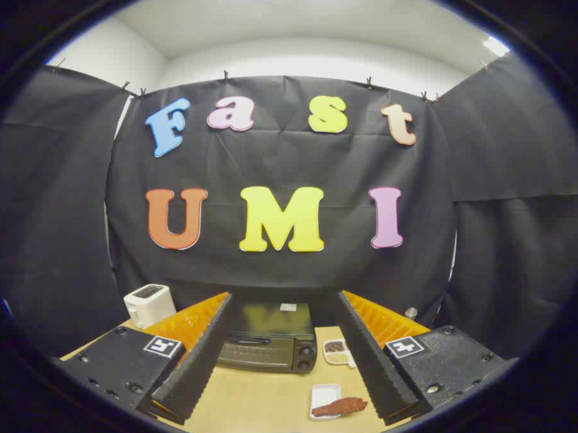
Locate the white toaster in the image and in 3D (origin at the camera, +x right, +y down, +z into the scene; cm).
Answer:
(150, 304), at (-49.6, 36.3, 53.7)

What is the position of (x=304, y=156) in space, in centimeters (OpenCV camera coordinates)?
(6.7, -29.8, 86.1)

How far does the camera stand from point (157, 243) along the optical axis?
792 mm

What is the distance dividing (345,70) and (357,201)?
0.949m

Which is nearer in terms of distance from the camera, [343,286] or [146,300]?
[146,300]

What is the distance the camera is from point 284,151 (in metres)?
0.863

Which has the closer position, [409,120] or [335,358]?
[335,358]

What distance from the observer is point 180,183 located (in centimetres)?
83.2

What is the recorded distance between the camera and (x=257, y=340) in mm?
398

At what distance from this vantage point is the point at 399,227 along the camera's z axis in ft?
2.662

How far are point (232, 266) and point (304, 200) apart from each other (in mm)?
437

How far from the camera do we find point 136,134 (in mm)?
817

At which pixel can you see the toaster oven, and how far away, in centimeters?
(266, 342), 39.3 centimeters

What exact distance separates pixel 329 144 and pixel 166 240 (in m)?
0.883

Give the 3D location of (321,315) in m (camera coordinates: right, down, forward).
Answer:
(0.142, 0.496, 0.789)

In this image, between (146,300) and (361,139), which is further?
(361,139)

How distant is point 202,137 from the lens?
850 mm

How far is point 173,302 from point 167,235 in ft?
1.114

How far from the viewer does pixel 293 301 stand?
2.602 feet
